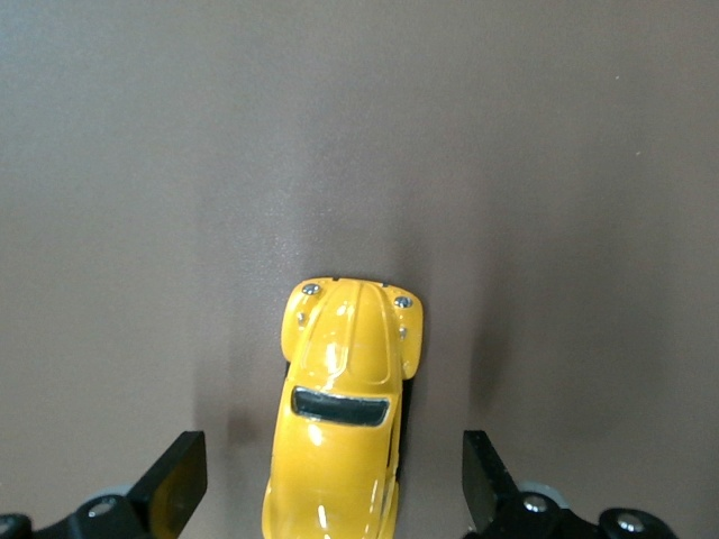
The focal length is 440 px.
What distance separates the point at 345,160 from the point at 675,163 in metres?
0.12

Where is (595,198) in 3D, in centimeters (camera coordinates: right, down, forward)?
(8.2, -2.7, 15.2)

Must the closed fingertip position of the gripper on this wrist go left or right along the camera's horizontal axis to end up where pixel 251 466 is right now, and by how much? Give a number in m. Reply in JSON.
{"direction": "left", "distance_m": 0.032}

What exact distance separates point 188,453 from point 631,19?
0.681 feet

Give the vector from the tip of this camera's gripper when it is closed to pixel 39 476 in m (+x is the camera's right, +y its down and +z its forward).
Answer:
(-0.115, 0.016, 0.004)

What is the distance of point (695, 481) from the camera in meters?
0.15

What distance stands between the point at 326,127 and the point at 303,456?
0.364 feet

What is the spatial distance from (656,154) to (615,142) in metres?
0.01

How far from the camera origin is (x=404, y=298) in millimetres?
137

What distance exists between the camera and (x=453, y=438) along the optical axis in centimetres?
15.8

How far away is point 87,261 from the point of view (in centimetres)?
16.4

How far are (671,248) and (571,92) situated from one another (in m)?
0.07

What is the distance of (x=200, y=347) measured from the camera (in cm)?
16.3

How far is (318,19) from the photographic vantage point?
15.6cm

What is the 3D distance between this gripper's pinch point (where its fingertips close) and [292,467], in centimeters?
3.7

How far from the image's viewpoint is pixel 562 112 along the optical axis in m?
0.15

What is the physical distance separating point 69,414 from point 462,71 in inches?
7.70

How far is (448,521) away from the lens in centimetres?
15.8

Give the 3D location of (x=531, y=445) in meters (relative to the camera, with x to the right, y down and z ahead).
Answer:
(0.061, 0.061, 0.156)

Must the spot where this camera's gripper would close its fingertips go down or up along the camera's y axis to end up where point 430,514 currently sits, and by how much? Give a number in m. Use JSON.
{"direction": "down", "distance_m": 0.026}

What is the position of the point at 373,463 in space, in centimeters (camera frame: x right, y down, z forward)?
(0.3, 5.6, 12.8)

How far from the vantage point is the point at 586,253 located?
0.500ft
